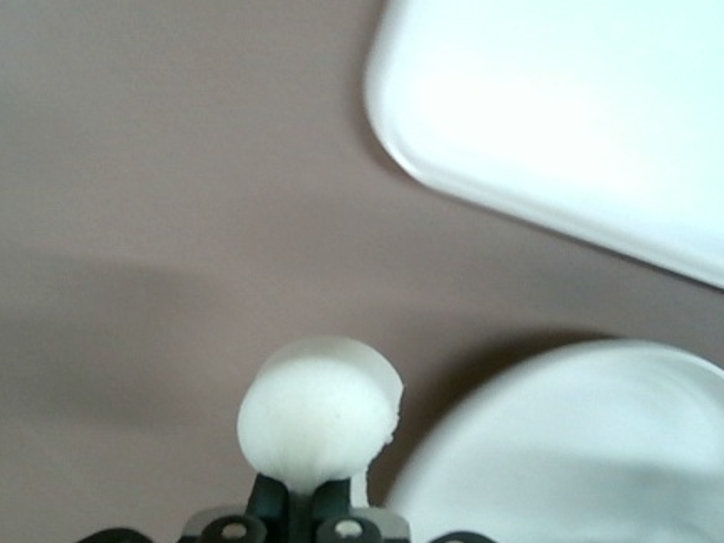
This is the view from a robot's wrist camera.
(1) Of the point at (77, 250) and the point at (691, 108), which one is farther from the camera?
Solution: The point at (691, 108)
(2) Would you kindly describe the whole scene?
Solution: A dark gripper at the bottom edge holds a pale, rounded object above a plain greyish-brown surface. A white round dish is partly visible at the lower right, and a white item with a rounded corner, like a tray, is partly visible at the upper right.
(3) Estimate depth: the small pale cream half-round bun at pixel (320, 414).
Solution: About 0.134 m
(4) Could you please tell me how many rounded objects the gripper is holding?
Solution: Just one.
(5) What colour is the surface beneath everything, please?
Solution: Greyish brown.
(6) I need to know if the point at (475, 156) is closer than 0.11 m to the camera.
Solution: No
